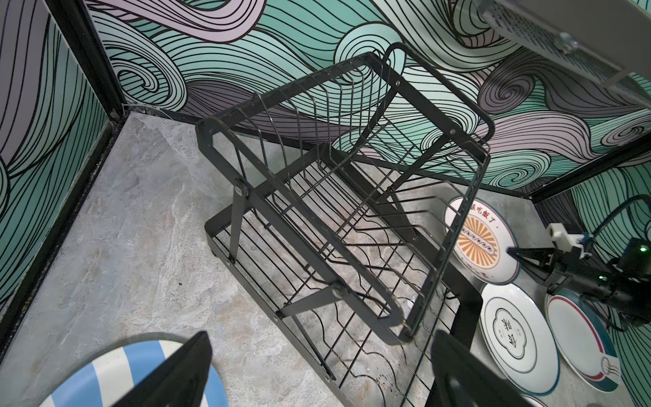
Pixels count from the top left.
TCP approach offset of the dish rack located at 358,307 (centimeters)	4
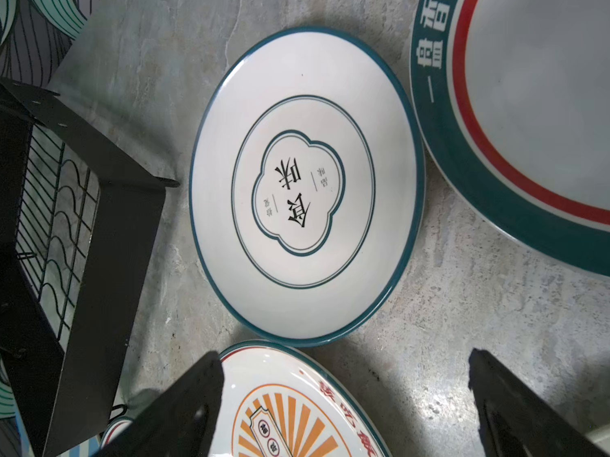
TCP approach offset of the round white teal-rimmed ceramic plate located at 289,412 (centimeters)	6
